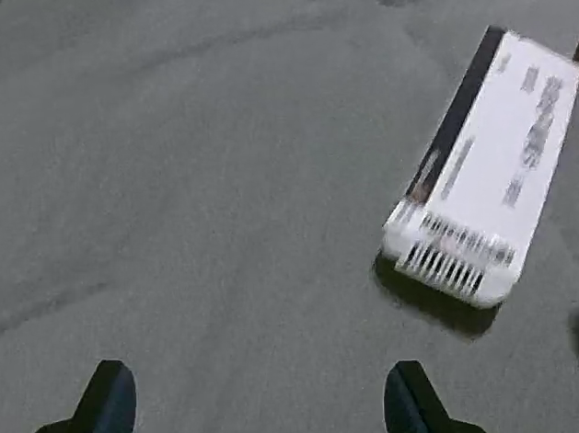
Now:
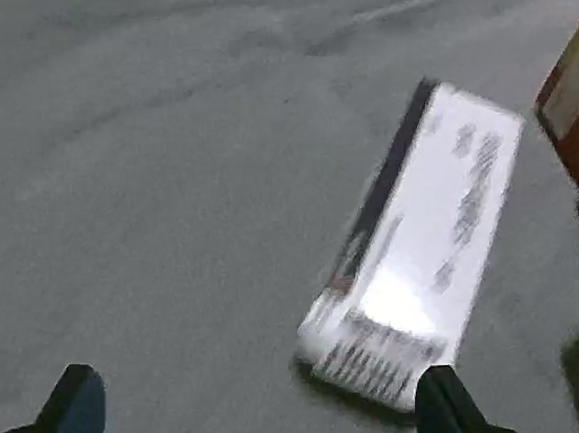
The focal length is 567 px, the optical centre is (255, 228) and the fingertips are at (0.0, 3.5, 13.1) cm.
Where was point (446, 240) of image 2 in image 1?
[515, 162]
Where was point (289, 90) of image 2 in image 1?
[367, 32]
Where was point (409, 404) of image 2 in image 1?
[482, 302]
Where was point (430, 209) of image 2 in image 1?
[500, 135]
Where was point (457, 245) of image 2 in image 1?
[526, 167]
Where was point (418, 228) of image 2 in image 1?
[489, 151]
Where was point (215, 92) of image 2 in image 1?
[298, 31]
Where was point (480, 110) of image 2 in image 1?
[544, 56]
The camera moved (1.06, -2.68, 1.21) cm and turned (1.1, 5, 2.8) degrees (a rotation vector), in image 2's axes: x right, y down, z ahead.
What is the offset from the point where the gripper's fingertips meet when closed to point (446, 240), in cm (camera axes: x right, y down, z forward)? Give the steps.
Match in image 1: (515, 162)
Lens distortion: too large to triangulate
Depth ≈ 17.4 cm
Right of the camera ≈ 6.1 cm
Down from the camera ≈ 0.4 cm
Offset = (right, down, depth) - fingertips = (6.1, 0.4, 17.4) - (0.0, 3.5, 13.1) = (6.1, -3.1, 4.3) cm
Between the fingers? no
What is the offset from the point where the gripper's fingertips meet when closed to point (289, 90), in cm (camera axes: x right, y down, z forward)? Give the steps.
Match in image 1: (367, 32)
Lens distortion: too large to triangulate
Depth ≈ 23.2 cm
Right of the camera ≈ 1.4 cm
Down from the camera ≈ -5.8 cm
Offset = (right, down, depth) - fingertips = (1.4, -5.8, 23.2) - (0.0, 3.5, 13.1) = (1.4, -9.3, 10.1) cm
Between the fingers? no
